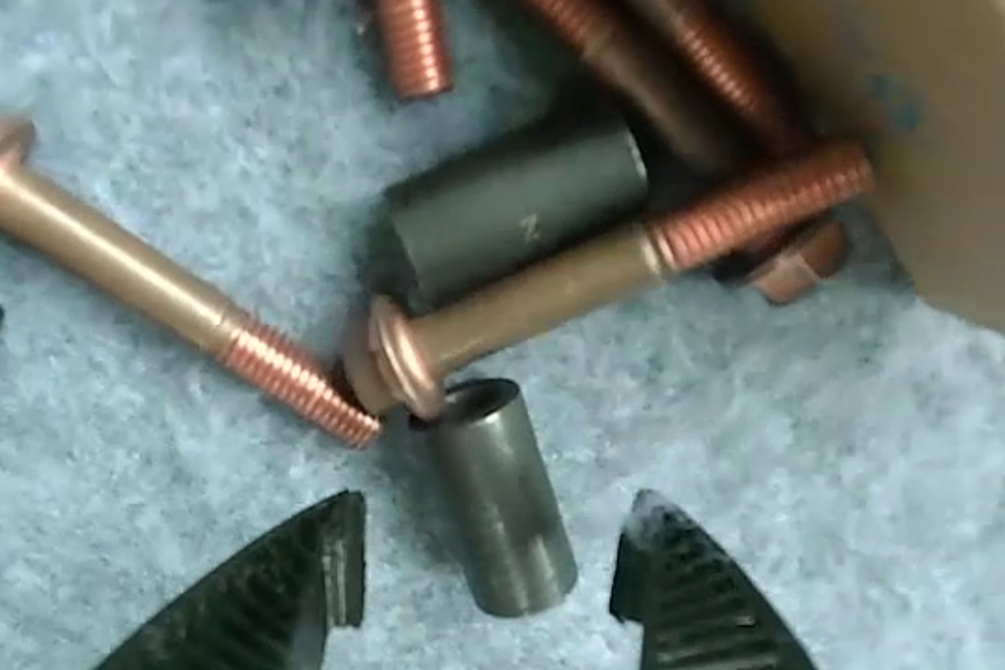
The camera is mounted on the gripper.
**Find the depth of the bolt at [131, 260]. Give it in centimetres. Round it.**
Somewhere near 12 cm.

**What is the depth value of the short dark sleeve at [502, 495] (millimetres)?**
Roughly 123 mm from the viewpoint.

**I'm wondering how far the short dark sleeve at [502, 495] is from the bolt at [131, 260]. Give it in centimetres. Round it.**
Just about 6 cm.

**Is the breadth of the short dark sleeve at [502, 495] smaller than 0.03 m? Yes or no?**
yes

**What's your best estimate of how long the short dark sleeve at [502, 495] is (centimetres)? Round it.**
Around 4 cm long.

